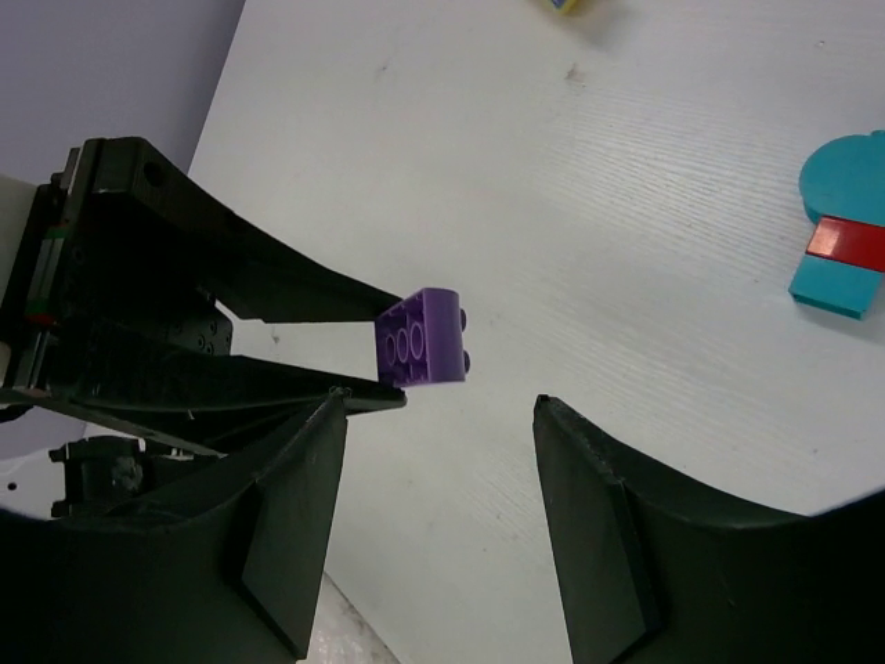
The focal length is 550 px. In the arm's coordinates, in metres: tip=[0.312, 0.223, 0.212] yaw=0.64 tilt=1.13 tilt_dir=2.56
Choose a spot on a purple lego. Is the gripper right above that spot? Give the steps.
Purple lego: at (419, 345)
Spot straight below the gripper: (657, 409)
Gap right in the image: about -0.027 m
Gap up in the image: about 0.022 m
Image right, in the arm's axes = (cos(yaw), sin(yaw)) = (cos(0.64), sin(0.64)) = (0.802, 0.597)
Image up, in the arm's axes = (-sin(yaw), cos(yaw)) = (-0.597, 0.802)
Move = gap right * image right + gap up * image up = -0.027 * (0.802, 0.597) + 0.022 * (-0.597, 0.802) = (-0.035, 0.002) m
Goal = tip + move = (0.312, 0.223) + (-0.035, 0.002) = (0.277, 0.225) m
Distance to move = sqrt((-0.035)^2 + 0.002^2) = 0.035 m
Lined up (within 0.02 m)? 0.035 >= 0.02, so no
